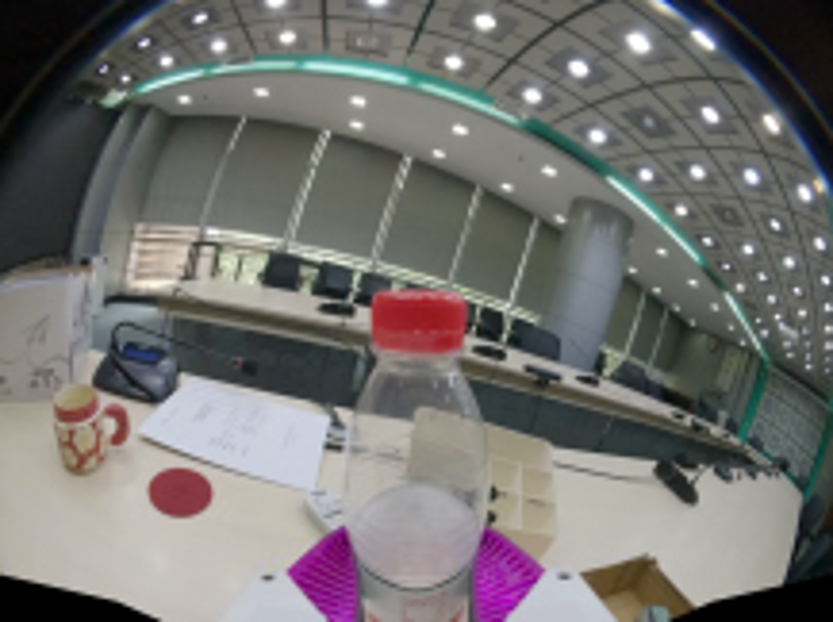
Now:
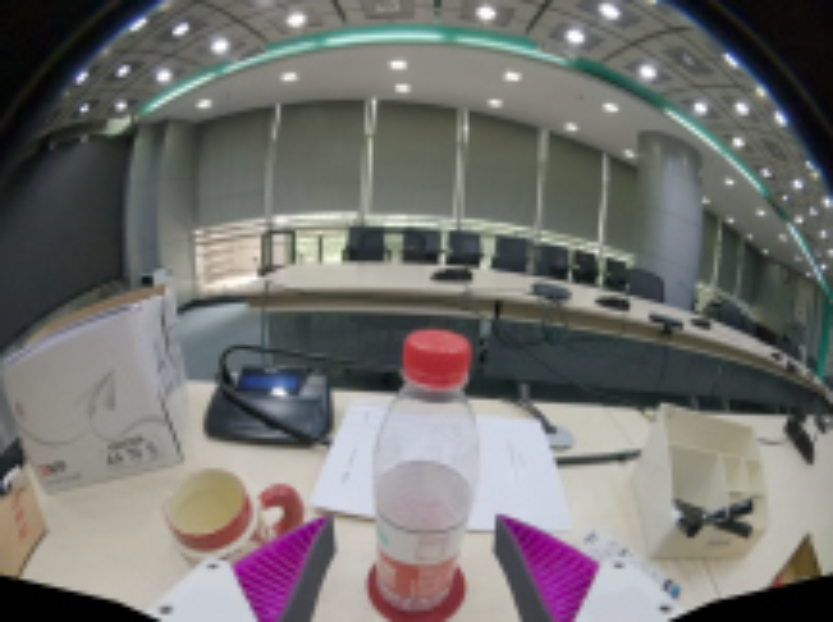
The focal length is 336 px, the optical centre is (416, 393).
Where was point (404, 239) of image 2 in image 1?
[318, 273]
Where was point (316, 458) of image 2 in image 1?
[152, 409]
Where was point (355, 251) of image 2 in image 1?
[268, 276]
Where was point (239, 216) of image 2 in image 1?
[178, 220]
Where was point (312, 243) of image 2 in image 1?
[233, 261]
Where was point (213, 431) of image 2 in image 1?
[96, 382]
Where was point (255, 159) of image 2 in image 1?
[207, 166]
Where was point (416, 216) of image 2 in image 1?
[335, 253]
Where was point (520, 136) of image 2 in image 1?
[455, 189]
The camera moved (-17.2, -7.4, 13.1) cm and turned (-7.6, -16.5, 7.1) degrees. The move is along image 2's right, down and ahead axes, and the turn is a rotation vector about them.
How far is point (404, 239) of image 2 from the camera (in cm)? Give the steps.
Match in image 1: (318, 273)
Lens distortion: too large to triangulate
Depth ≈ 399.9 cm
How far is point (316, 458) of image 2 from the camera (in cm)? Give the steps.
Match in image 1: (152, 409)
Lens distortion: too large to triangulate
Depth ≈ 41.8 cm
